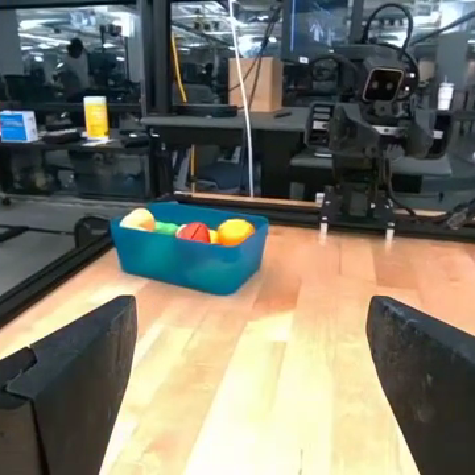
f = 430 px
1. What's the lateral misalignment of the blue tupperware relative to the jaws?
Left 2.2 cm.
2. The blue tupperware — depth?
50.6 cm.
